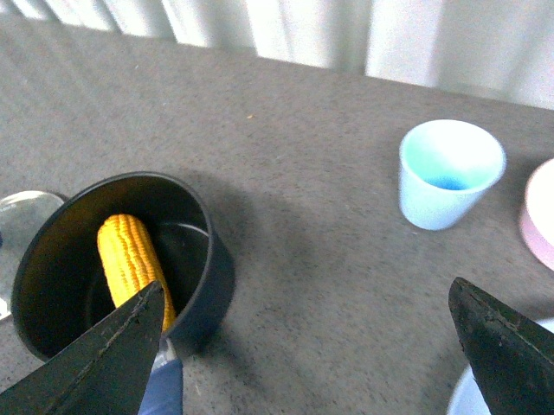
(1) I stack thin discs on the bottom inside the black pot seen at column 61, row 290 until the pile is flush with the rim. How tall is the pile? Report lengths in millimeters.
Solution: About 82 mm
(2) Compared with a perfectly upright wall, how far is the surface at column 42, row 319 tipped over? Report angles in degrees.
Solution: About 11°
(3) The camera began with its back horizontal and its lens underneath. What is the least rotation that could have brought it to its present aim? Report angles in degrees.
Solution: About 34°
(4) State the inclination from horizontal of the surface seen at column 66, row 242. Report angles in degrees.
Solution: About 81°
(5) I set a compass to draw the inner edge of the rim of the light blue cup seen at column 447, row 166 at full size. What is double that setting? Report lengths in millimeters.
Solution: About 70 mm
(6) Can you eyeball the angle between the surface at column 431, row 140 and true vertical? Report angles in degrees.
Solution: About 21°
